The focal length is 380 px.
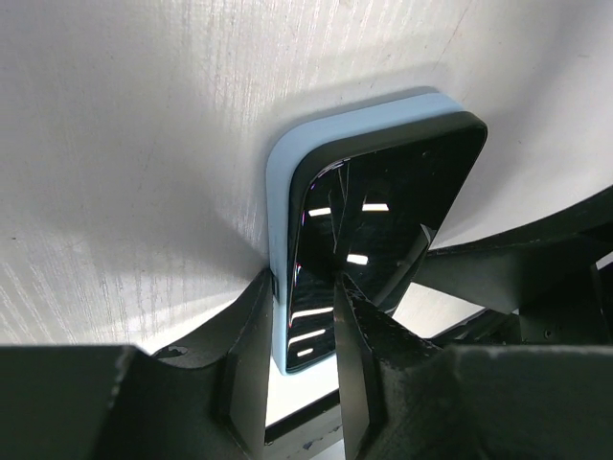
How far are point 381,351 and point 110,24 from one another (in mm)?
77

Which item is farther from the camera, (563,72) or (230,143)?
(563,72)

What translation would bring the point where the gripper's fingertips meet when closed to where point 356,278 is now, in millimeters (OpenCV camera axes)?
(21, 0, 3)

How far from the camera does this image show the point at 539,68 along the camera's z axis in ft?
0.485

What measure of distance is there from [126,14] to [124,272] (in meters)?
0.065

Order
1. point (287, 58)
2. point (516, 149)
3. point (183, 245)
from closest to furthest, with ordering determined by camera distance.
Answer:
point (287, 58), point (183, 245), point (516, 149)

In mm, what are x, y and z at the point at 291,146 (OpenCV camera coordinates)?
(-4, -24, 100)

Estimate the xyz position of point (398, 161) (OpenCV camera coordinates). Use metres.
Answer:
(0.027, -0.022, 0.110)

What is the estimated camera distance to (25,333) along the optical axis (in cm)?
10.0

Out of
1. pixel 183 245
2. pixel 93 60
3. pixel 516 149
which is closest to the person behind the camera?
pixel 93 60

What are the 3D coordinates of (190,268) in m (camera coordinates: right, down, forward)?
(-0.037, 0.010, 0.118)

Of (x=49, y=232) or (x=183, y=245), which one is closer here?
(x=49, y=232)

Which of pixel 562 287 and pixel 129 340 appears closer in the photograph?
pixel 129 340

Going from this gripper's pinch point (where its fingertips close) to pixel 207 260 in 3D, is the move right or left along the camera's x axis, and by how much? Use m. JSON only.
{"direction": "left", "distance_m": 0.030}

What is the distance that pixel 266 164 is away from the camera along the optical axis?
0.105 metres

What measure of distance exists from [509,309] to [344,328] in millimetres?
140

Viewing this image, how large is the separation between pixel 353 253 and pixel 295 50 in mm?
73

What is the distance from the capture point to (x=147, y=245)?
102mm

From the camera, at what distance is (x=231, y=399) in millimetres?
62

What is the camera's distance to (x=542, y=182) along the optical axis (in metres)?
0.239

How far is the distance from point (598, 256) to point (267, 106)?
154 millimetres

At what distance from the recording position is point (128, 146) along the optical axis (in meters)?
0.081

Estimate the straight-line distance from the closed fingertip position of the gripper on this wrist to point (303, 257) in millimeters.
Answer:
27

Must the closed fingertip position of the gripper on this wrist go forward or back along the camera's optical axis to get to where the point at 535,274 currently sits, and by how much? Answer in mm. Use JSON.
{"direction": "forward", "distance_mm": 26}

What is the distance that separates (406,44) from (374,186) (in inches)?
1.58

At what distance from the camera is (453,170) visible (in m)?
0.125

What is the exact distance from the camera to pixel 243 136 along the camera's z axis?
9.5 cm
